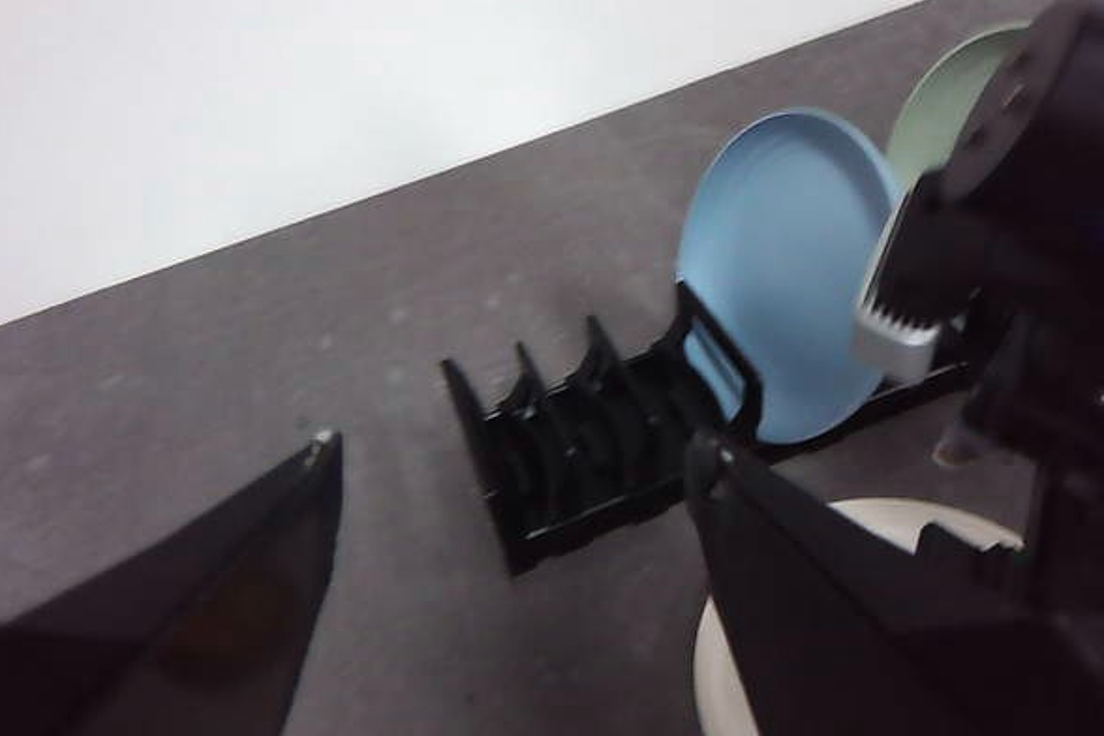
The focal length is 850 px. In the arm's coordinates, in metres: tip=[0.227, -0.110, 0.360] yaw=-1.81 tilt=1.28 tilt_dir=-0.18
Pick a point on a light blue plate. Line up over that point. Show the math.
Light blue plate: at (793, 205)
Where the gripper would land: below the image
Offset right in the image ≈ 0.135 m
Offset up in the image ≈ 0.370 m
Image right, in the arm's axes = (cos(yaw), sin(yaw)) = (cos(-1.81), sin(-1.81)) = (-0.237, -0.972)
Image up, in the arm's axes = (-sin(yaw), cos(yaw)) = (0.972, -0.237)
Move = offset right · image right + offset up · image up = 0.135 · (-0.237, -0.972) + 0.370 · (0.972, -0.237) = (0.328, -0.219) m
Target = tip + move = (0.227, -0.110) + (0.328, -0.219) = (0.555, -0.329) m
Distance to move = √(0.328² + (-0.219)²) = 0.394 m
Lined up already (within 0.02 m)? 0.394 ≥ 0.02, so no
